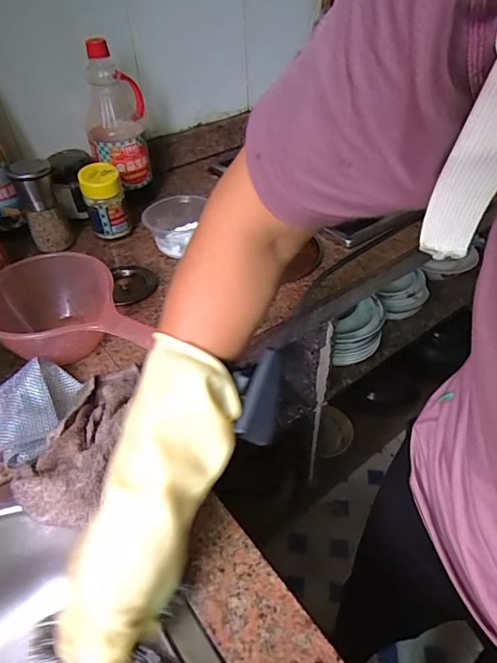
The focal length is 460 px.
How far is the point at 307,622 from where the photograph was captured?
0.35 meters

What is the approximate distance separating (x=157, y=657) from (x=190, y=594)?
2.36 inches

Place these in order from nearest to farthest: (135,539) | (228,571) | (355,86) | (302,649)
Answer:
(355,86) → (135,539) → (302,649) → (228,571)

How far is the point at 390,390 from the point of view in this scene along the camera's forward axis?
1.35 metres

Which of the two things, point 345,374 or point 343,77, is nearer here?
point 343,77

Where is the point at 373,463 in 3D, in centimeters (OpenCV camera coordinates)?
(37.2, 39.2, 135.7)

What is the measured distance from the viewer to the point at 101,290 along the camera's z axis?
646mm

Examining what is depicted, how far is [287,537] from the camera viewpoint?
4.031 ft

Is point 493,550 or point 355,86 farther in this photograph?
point 493,550

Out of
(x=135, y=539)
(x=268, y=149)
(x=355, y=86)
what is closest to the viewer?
(x=355, y=86)

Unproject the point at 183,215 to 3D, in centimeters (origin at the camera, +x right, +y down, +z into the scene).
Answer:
(-12.0, -21.3, 83.6)

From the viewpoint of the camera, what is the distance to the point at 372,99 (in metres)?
0.20

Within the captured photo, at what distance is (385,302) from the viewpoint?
3.717 ft

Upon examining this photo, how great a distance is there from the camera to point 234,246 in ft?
1.00

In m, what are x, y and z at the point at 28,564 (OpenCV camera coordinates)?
(-0.237, 0.251, 0.490)

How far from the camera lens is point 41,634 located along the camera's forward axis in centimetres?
33.9

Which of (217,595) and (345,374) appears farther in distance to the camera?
(345,374)

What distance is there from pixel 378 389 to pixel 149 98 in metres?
0.98

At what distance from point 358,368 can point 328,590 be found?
540mm

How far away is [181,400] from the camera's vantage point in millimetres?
307

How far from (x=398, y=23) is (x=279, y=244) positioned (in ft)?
0.51

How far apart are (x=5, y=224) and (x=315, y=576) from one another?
1.03 metres

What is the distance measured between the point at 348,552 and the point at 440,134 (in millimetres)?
1171
